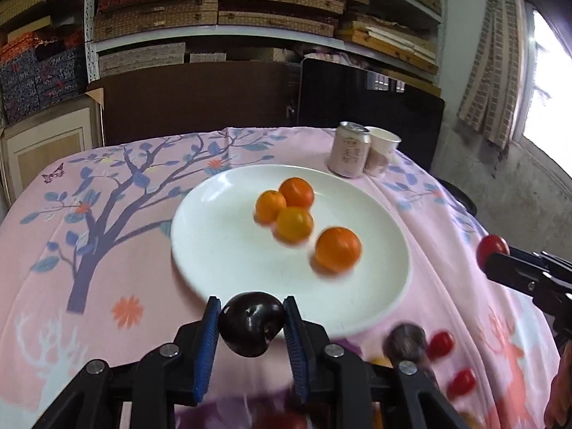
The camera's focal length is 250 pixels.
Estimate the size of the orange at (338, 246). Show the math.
True span ≈ 4.4 cm
Endpoints: (323, 267), (351, 231)
Span in pixels = √((351 - 323)² + (267 - 231)²) = 46 px
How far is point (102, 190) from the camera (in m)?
0.33
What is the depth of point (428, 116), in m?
1.01
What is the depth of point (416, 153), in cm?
115.1
